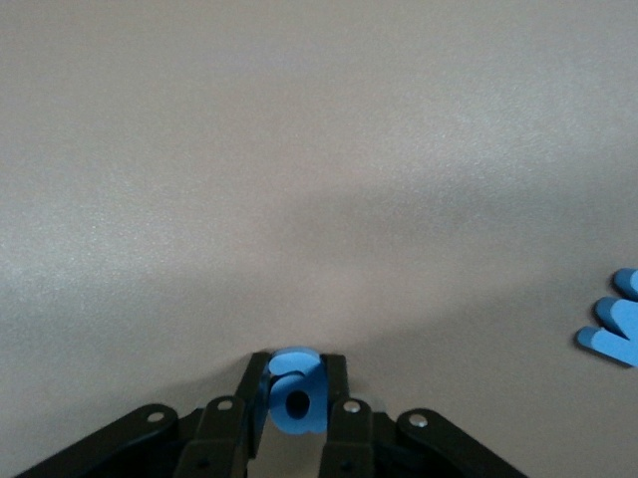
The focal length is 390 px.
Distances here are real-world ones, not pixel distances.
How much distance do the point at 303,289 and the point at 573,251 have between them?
0.116m

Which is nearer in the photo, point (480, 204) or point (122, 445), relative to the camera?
point (122, 445)

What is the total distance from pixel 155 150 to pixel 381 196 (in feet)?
0.306

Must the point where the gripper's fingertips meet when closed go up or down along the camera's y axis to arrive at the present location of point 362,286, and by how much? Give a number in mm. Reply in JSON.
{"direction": "up", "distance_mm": 44}

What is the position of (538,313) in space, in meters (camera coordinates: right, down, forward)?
(0.092, 0.030, 0.163)

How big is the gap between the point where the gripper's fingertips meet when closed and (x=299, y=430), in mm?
21

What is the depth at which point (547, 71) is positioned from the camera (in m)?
0.161

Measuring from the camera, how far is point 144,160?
0.506 ft

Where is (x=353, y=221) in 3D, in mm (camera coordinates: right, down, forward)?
(13, -9, 159)

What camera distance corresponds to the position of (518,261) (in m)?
0.162

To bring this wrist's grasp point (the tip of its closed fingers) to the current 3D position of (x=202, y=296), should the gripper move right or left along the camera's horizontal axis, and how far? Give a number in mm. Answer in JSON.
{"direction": "left", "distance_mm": 38}

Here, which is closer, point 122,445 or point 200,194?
point 122,445

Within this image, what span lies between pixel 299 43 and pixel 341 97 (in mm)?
27

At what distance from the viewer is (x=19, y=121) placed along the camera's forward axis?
0.152 meters

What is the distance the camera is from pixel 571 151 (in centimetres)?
16.2

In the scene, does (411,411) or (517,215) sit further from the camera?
(517,215)

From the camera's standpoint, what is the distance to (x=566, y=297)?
0.538ft

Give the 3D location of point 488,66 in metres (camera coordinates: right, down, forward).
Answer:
(0.069, -0.074, 0.159)

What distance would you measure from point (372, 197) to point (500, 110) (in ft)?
0.215

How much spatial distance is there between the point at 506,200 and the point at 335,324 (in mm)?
88

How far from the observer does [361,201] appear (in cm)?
15.9

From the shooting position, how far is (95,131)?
15.3cm

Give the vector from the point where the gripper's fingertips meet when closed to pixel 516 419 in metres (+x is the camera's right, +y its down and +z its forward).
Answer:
(0.094, 0.014, 0.000)

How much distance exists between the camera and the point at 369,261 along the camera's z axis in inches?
6.28

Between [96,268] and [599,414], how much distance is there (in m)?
0.221
